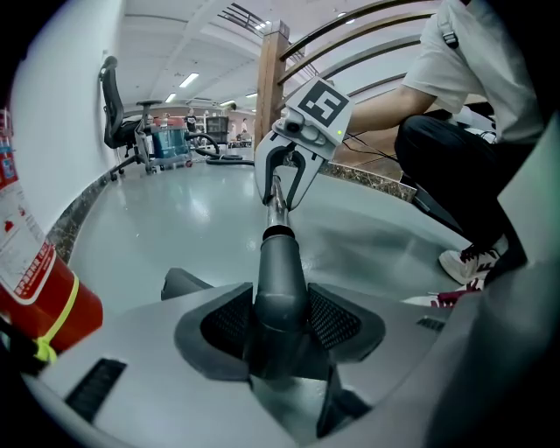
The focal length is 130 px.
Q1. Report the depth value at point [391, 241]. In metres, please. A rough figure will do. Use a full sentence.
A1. The estimated depth of point [391, 241] from the camera is 0.32 metres.

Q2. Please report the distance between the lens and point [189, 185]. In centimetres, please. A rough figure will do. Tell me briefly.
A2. From the lens, point [189, 185] is about 56 centimetres away.

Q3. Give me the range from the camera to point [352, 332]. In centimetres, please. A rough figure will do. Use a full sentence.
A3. From the viewpoint of this photo, point [352, 332] is 5 centimetres away.

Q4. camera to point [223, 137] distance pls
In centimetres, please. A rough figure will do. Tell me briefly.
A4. The range from the camera to point [223, 137] is 262 centimetres.

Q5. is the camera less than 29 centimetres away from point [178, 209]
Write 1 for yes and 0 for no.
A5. 0

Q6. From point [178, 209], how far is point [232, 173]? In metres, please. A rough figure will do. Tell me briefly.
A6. As the crow flies, point [178, 209] to point [232, 173] is 0.50 metres.

